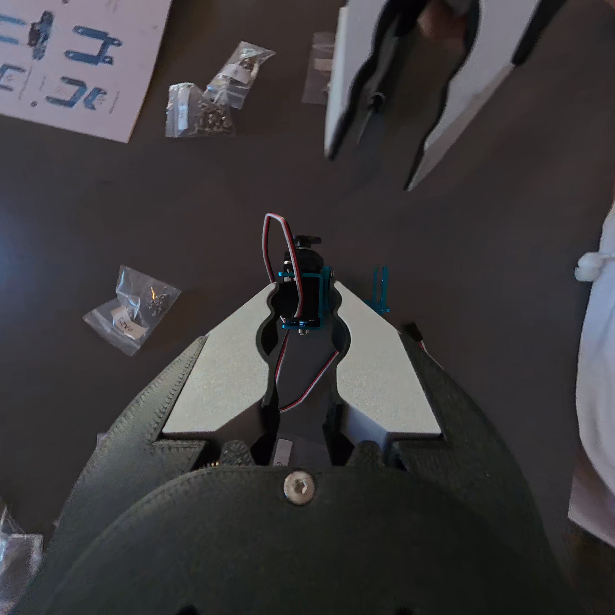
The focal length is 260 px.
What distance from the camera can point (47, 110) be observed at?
0.736 ft

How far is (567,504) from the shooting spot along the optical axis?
0.172 metres

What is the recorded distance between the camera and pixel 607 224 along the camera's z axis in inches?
7.06

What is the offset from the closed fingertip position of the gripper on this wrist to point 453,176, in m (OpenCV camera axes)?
(0.117, -0.091, 0.054)

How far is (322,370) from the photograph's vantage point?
187 mm

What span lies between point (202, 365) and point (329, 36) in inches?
11.79

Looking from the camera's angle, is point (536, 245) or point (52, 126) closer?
point (536, 245)

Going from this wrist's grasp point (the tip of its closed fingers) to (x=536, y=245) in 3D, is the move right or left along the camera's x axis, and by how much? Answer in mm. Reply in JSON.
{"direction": "right", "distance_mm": 175}

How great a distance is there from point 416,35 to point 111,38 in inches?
10.50

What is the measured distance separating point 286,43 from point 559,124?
239 mm

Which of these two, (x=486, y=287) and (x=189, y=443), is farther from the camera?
(x=486, y=287)

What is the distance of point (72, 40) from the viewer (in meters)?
0.228

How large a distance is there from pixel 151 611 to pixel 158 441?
1.20 inches

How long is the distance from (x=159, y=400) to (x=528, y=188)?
0.279m

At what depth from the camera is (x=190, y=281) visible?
0.201m

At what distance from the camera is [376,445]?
2.37 inches

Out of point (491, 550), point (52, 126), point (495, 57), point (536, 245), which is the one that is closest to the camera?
point (491, 550)

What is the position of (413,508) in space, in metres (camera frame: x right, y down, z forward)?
(0.019, 0.037, 0.047)

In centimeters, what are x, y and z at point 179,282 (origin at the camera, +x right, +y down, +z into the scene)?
(-9.9, -1.9, 20.1)

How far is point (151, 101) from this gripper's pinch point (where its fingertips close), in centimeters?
22.4

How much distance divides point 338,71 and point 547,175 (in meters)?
0.185

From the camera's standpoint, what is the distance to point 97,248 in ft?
0.677

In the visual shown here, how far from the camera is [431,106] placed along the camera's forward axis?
0.215 m

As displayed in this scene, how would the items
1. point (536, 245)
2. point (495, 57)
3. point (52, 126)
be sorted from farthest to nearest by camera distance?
point (52, 126), point (536, 245), point (495, 57)

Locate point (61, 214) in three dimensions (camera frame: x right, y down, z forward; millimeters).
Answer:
(-202, -76, 211)

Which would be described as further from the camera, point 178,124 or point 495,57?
point 178,124

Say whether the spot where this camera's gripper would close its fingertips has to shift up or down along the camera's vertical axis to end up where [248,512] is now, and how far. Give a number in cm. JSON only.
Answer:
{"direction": "down", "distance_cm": 5.2}
